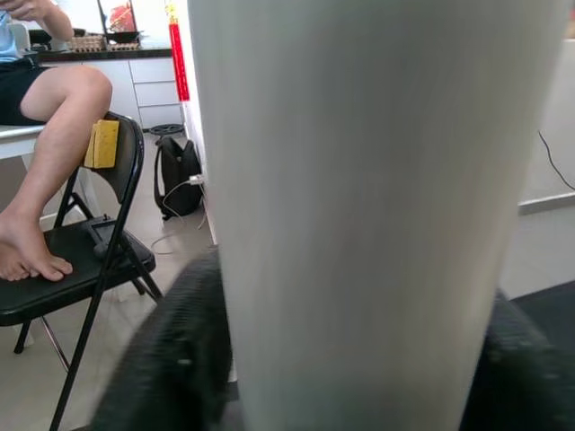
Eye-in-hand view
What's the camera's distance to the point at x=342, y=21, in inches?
About 1.8 in
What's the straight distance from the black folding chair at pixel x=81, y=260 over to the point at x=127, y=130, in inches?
About 12.5 in
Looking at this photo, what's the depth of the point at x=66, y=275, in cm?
About 78.9 cm
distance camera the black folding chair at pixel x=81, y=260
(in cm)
About 83.1 cm
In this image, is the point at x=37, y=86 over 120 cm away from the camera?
No
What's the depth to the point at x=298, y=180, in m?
About 0.055 m
